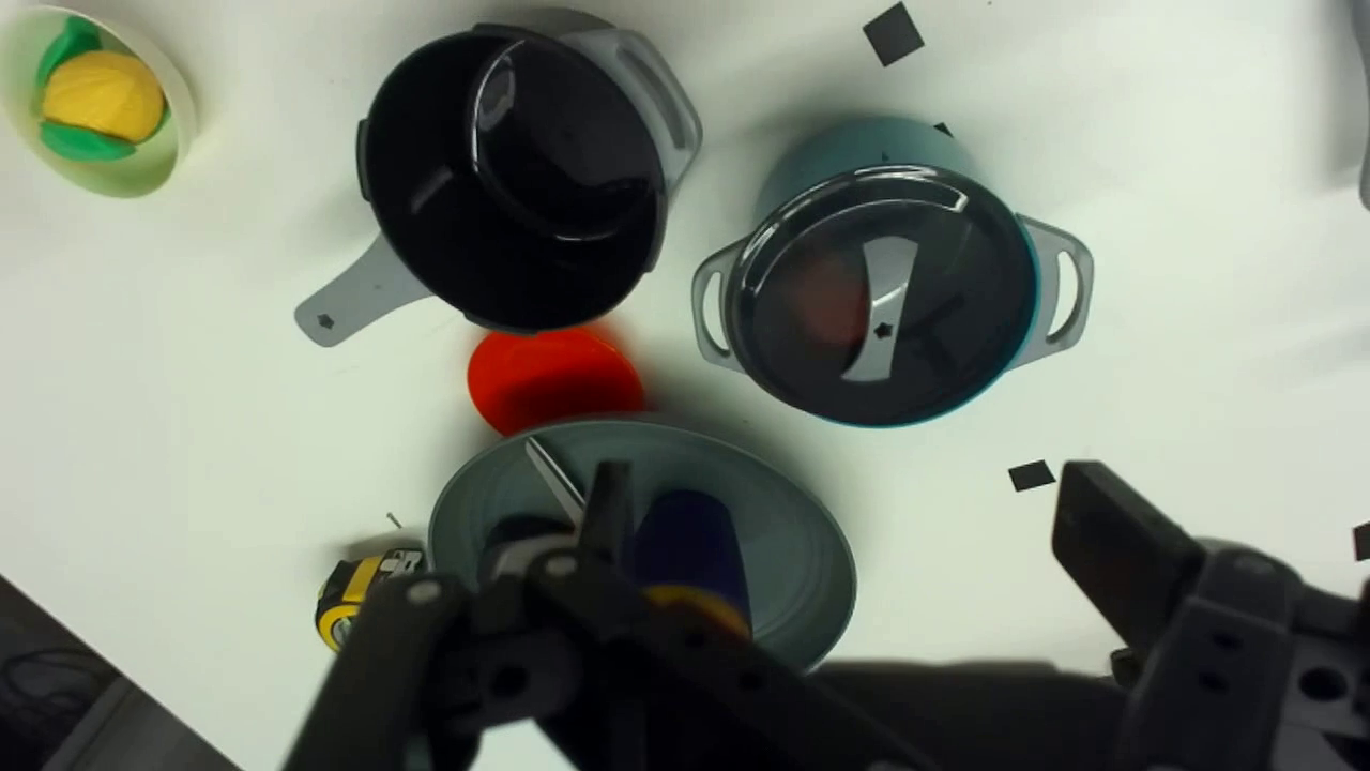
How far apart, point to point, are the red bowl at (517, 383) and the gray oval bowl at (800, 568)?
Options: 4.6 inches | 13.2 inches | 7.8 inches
7.8 inches
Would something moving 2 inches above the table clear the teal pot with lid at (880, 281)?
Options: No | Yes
No
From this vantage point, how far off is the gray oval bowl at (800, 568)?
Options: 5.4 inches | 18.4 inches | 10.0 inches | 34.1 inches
18.4 inches
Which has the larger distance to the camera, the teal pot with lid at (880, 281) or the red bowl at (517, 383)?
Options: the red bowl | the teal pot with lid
the red bowl
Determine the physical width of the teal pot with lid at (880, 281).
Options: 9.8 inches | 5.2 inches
5.2 inches
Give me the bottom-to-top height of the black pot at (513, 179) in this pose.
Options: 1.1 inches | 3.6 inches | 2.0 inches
3.6 inches
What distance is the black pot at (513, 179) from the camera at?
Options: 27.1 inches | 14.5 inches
14.5 inches
